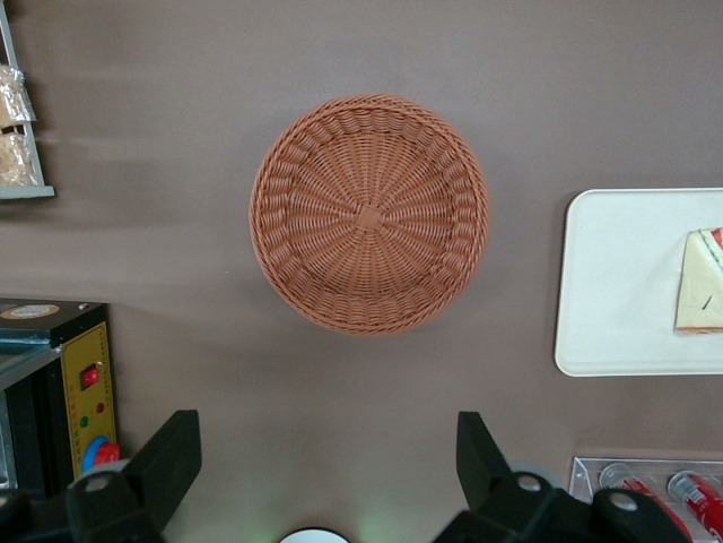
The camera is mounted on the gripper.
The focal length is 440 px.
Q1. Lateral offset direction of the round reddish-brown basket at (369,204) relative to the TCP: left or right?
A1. right

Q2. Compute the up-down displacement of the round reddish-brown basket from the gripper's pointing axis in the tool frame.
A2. up by 3.1 in

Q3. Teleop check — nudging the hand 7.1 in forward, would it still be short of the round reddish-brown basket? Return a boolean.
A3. true

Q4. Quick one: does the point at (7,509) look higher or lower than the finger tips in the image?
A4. lower

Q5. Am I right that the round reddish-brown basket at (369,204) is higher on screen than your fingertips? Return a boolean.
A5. true

